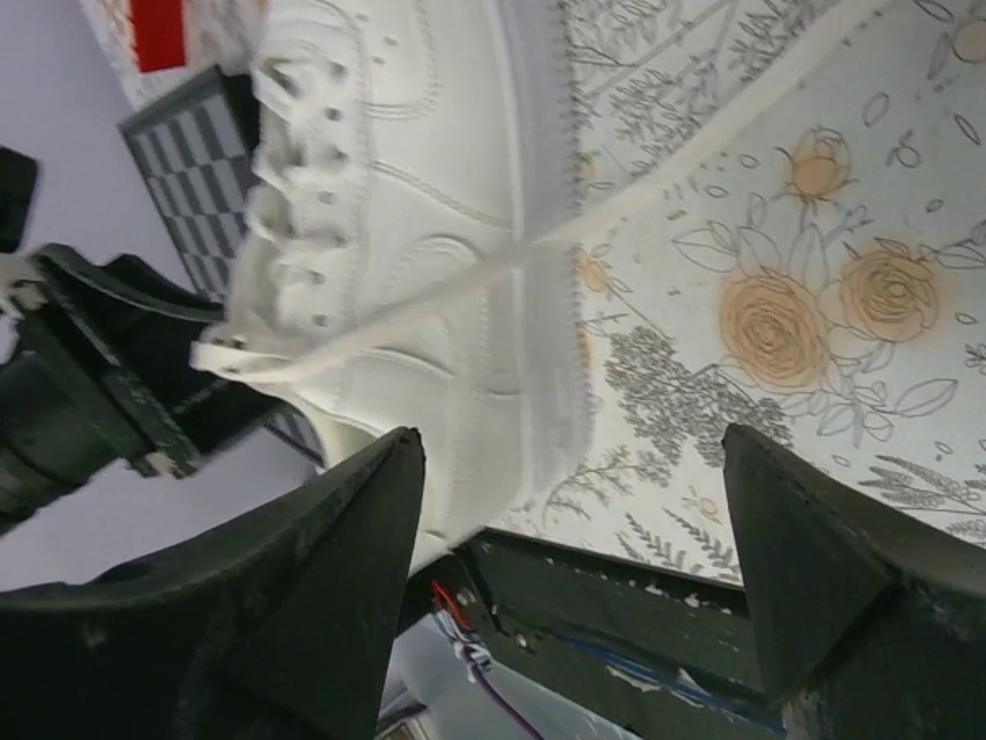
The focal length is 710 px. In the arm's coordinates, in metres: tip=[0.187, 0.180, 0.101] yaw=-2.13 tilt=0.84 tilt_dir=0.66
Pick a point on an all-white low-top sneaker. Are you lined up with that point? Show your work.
All-white low-top sneaker: at (413, 164)
Spot straight below the gripper: (816, 283)
Gap right in the image ≈ -0.116 m
Gap up in the image ≈ 0.021 m
Image right, in the arm's axes = (cos(yaw), sin(yaw)) = (cos(-2.13), sin(-2.13)) = (-0.531, -0.848)
Image up, in the arm's axes = (-sin(yaw), cos(yaw)) = (0.848, -0.531)
Move = gap right × image right + gap up × image up = -0.116 × (-0.531, -0.848) + 0.021 × (0.848, -0.531) = (0.079, 0.087) m
New position = tip + move = (0.187, 0.180) + (0.079, 0.087) = (0.266, 0.267) m
Length of the move = √(0.079² + 0.087²) = 0.118 m
Lined up (within 0.02 m)? 0.118 ≥ 0.02, so no
